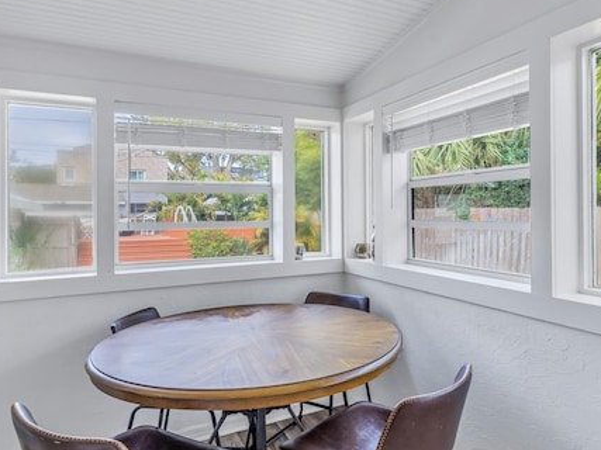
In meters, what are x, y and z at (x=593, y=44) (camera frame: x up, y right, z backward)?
(0.69, 1.11, -1.54)

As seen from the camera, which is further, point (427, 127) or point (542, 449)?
point (427, 127)

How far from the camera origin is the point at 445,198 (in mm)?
2393

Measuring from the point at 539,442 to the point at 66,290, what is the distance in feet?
7.88

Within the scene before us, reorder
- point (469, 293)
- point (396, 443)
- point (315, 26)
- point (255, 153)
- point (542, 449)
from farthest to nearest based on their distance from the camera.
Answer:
point (255, 153) → point (315, 26) → point (469, 293) → point (542, 449) → point (396, 443)

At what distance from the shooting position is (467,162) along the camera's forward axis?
2.22m

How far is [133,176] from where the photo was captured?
263 cm

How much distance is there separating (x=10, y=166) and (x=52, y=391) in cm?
124

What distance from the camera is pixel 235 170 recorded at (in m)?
2.90

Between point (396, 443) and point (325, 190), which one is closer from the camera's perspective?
point (396, 443)

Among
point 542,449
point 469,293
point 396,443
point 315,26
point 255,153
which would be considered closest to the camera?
point 396,443

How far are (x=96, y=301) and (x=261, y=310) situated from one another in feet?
3.01

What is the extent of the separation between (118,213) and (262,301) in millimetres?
1038

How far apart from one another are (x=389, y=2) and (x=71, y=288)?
2262mm

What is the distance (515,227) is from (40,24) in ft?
8.23

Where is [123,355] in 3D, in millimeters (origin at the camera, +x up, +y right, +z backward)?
(-510, -687, -1652)

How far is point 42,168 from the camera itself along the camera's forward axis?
2.45 m

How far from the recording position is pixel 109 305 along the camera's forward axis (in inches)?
95.8

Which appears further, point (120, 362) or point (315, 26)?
point (315, 26)

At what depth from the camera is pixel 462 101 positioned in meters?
2.16

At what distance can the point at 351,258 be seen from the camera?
9.91 ft

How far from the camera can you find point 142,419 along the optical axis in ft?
8.06

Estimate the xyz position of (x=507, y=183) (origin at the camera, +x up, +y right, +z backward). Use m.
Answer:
(0.20, 1.00, -1.96)
